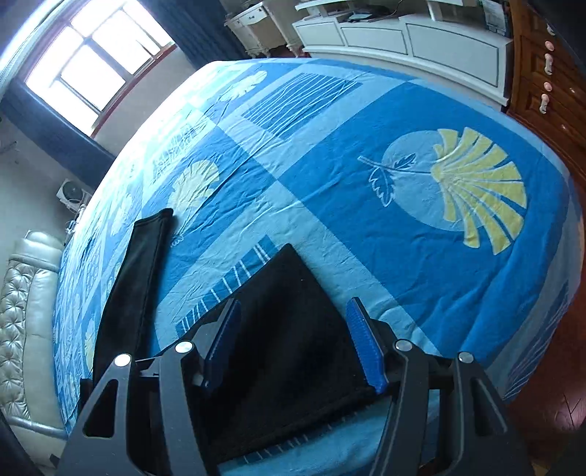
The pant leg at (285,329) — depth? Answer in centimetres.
Its depth is about 15.2 centimetres.
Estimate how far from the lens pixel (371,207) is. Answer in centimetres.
Roughly 16.1 centimetres.
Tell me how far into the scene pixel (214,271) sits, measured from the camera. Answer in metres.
Estimated at 0.211 metres.
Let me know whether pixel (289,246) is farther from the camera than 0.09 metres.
yes
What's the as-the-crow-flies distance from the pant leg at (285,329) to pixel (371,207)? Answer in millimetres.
Roughly 110 millimetres in a straight line.
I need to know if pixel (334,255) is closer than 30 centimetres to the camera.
yes
